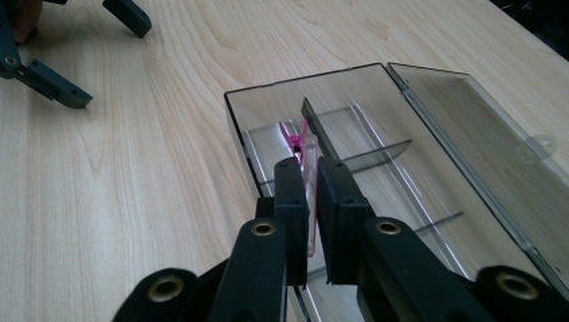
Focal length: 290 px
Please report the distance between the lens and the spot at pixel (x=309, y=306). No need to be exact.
7 inches
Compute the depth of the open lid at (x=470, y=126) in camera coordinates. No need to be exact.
10 inches
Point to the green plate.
There isn't a green plate in this view.
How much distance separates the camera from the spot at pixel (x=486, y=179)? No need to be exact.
9 inches
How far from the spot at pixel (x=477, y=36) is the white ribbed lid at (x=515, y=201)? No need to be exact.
The camera can't see the white ribbed lid from here.
